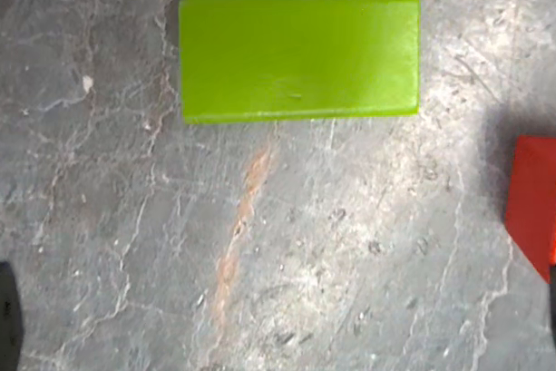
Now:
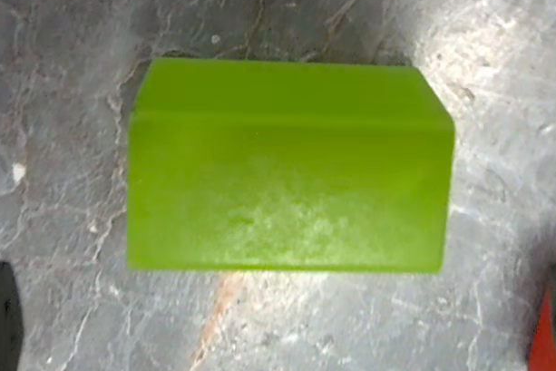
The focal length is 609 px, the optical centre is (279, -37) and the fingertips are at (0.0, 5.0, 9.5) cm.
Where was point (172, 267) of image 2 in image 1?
[215, 120]
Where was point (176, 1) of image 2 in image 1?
out of view
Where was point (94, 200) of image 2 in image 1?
[147, 102]
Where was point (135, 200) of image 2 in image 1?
[180, 93]
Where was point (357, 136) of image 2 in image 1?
[347, 10]
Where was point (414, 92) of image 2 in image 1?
out of view
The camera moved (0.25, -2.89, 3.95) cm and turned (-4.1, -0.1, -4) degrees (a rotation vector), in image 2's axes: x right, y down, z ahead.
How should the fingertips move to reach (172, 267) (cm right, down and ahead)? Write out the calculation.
Match in image 1: (215, 120)
Lens distortion: small
Without the rotation = (215, 120) rotated by (4.1, 0.1, 4) degrees = (208, 70)
Shift in y = 70 - 267 = -197 px
Pixels from centre = 70 - (-37) = 107 px
Depth = (focal length * move down - pixels from centre * move ahead) / shift = (609 * (-2.89) - 107 * 3.95) / (-197) = (-1760.01 - 422.65) / (-197) = -2182.66 / (-197) = 11.1 cm
Right of the camera ≈ -2.0 cm
Down from the camera ≈ 5.2 cm
From the fingertips = (right, down, depth) - fingertips = (-2.0, 5.2, 11.1) - (0.0, 5.0, 9.5) = (-2.0, 0.2, 1.6) cm
Between the fingers? maybe
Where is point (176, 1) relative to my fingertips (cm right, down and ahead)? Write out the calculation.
Match in image 1: out of view, so can't triangulate
Depth by eye ≈ 13.4 cm
Right of the camera = (x - centre x) * depth / focal length = (176 - 279) * 13.4 / 609 = -2.3 cm
Down from the camera = (y - centre y) * depth / focal length = (1 - (-37)) * 13.4 / 609 = 0.8 cm
From the fingertips = (right, down, depth) - fingertips = (-2.3, 0.8, 13.4) - (0.0, 5.0, 9.5) = (-2.3, -4.2, 3.9) cm
Between the fingers? no
